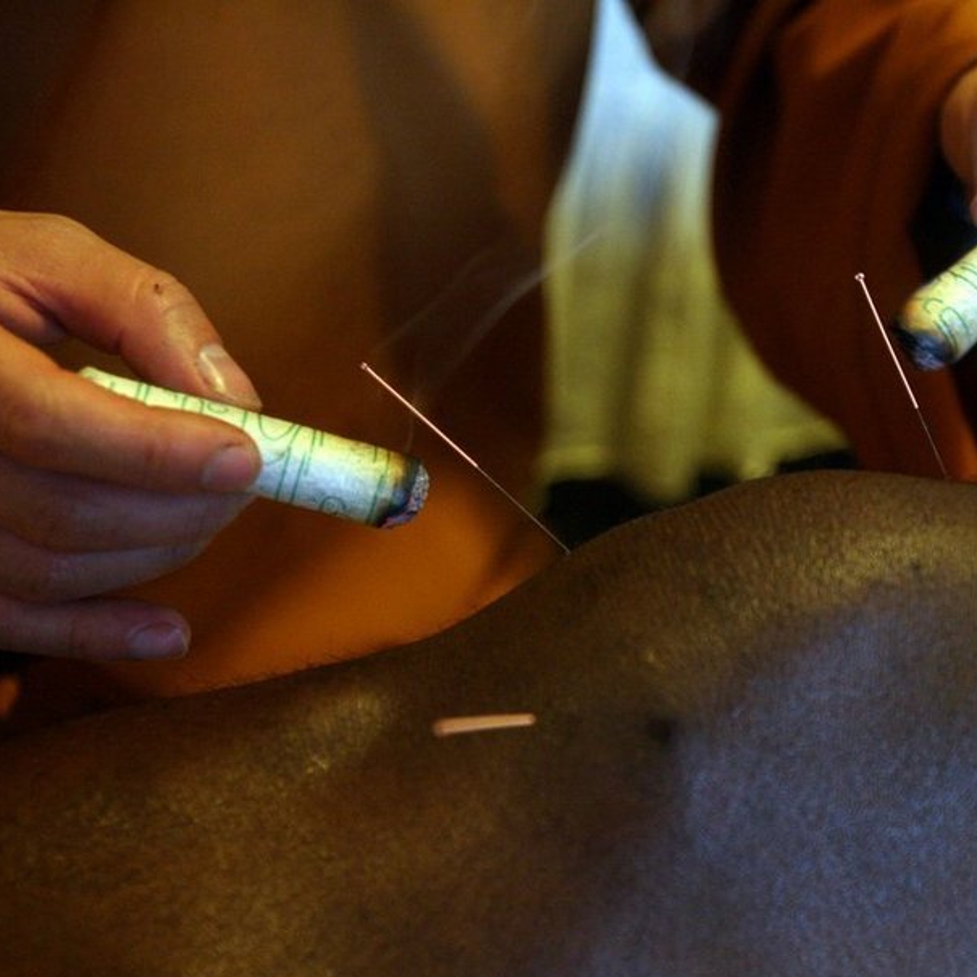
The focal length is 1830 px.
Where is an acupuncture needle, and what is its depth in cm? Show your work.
Location: (462, 454)
Endpoints: (359, 364), (570, 553)
Apparent size = sqrt((570 - 359)^2 + (553 - 364)^2) = 283 px
Physical size ≈ 8.6 cm
Distance = focal length * physical size / apparent size = 1830 * 8.6 / 283 = 55.6 cm
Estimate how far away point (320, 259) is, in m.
0.580
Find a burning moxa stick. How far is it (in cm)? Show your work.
Location: (304, 461)
Endpoints: (84, 370), (420, 506)
Apparent size = sqrt((420 - 84)^2 + (506 - 370)^2) = 362 px
Physical size ≈ 8.3 cm
Distance = focal length * physical size / apparent size = 1830 * 8.3 / 362 = 42.0 cm
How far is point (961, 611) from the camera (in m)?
0.399
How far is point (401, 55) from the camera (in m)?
0.592
